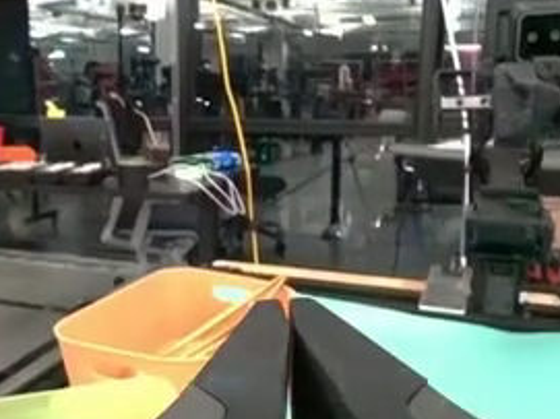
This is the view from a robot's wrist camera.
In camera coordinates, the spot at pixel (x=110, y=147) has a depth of 249 centimetres.
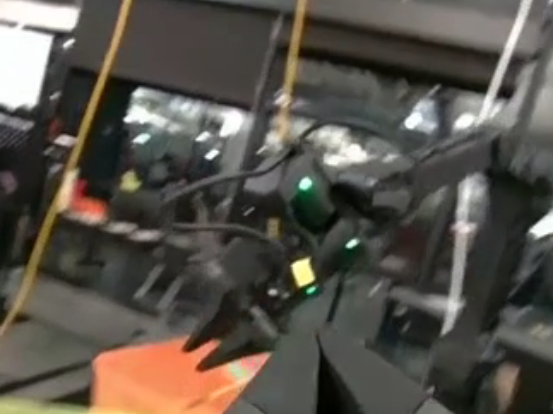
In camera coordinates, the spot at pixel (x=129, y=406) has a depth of 47 centimetres.
